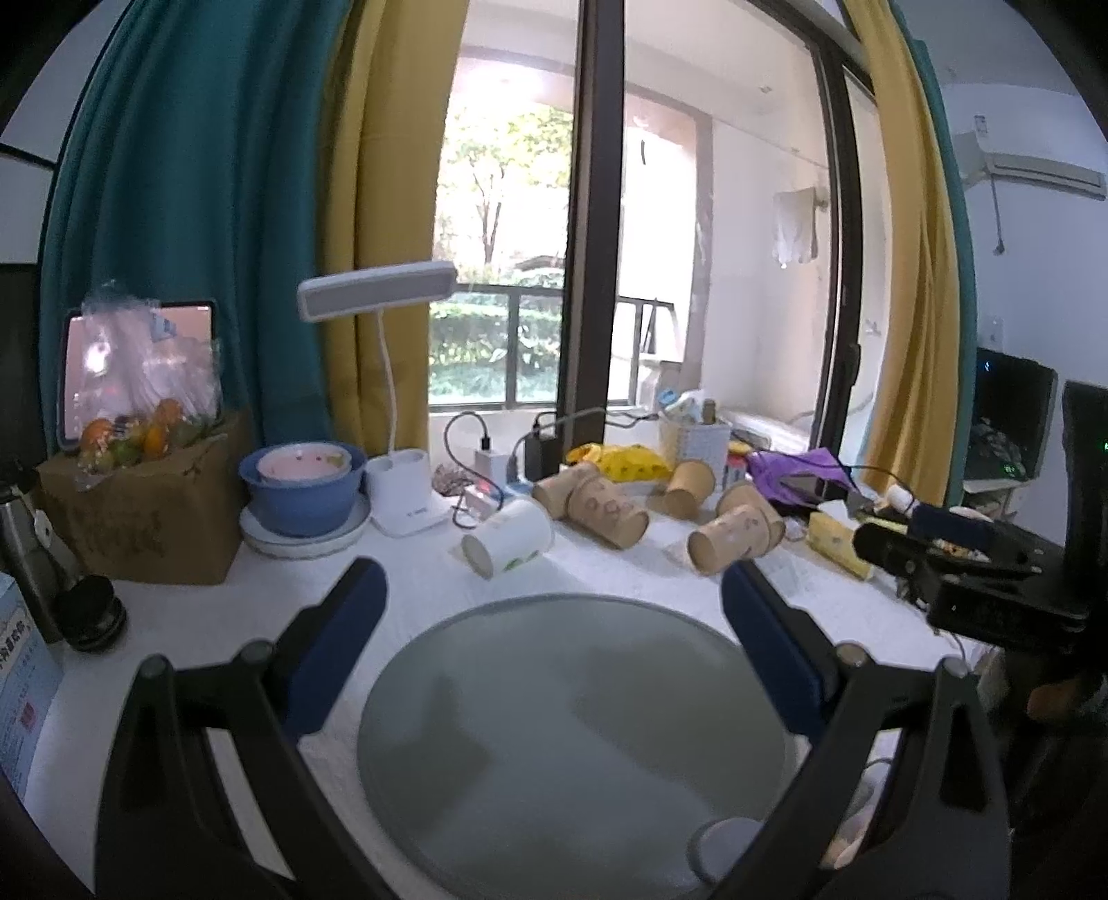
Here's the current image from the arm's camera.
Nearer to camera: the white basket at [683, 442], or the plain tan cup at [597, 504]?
The plain tan cup.
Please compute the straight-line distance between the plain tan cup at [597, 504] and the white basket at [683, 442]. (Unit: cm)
20.2 cm.
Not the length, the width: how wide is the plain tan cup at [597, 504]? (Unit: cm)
6.0 cm.
